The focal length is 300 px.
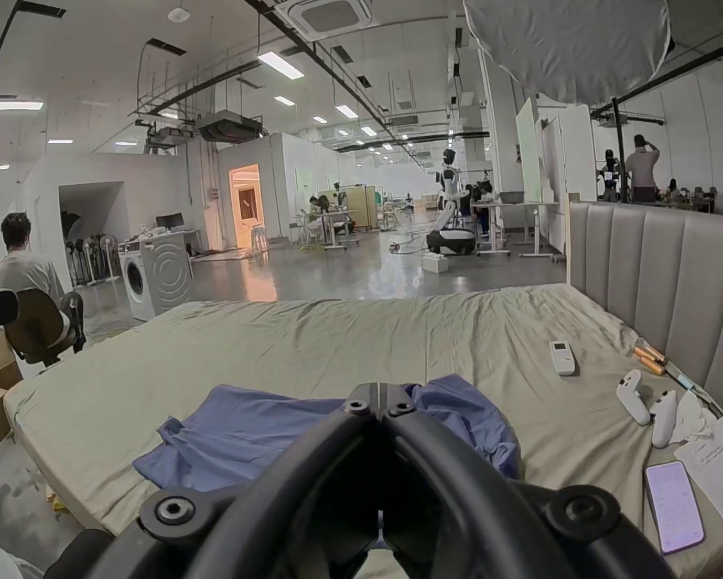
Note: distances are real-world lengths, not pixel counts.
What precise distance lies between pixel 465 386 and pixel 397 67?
348.13 inches

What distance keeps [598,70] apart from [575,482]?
1.312 m

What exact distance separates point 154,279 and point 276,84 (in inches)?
265.51

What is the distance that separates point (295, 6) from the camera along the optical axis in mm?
2214

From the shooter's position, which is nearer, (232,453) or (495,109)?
(232,453)

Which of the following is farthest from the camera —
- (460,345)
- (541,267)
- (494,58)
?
(541,267)

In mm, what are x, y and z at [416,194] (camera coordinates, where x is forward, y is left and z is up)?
(7542, -1458, 2507)

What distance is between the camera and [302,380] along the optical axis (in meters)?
0.712

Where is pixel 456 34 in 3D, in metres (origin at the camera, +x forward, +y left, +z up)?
(4.788, -2.080, 5.682)

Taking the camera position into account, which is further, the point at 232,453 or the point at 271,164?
the point at 271,164

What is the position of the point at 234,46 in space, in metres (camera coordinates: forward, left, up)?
(4.907, 3.062, 5.470)

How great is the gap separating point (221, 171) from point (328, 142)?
3186 millimetres

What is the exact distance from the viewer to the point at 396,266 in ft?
13.305

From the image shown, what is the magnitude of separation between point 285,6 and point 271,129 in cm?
570.0

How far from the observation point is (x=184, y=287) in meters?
2.811

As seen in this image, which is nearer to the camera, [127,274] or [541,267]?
[127,274]

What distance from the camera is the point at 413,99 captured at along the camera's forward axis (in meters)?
7.254

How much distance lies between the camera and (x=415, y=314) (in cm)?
103.6

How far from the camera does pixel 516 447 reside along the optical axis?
0.389 metres

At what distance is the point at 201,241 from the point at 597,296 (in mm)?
8514

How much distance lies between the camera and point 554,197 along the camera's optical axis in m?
3.248

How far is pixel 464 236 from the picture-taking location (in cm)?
395.2

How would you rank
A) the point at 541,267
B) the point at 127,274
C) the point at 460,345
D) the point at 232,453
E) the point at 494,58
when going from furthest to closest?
the point at 541,267 > the point at 127,274 > the point at 494,58 > the point at 460,345 > the point at 232,453
